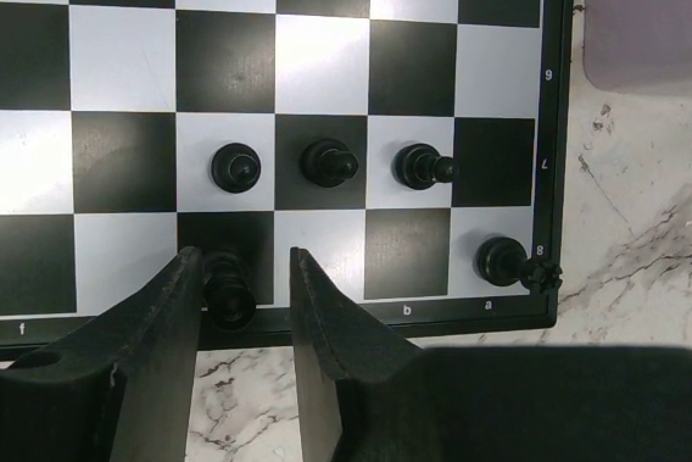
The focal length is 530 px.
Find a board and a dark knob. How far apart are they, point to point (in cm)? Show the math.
Board: pixel (20, 46), depth ≈ 15.6 cm
Dark knob: pixel (234, 161), depth ≈ 16.2 cm
Difference in the image plane ≈ 7.2 cm
Depth difference = 16.2 − 15.6 = 0.6 cm
Straight-line distance = √(difference in the image plane² + depth difference²) = √(7.2² + 0.6²) = 7.2 cm
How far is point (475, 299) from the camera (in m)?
0.190
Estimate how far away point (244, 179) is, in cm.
16.4
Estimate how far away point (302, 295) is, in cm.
10.9
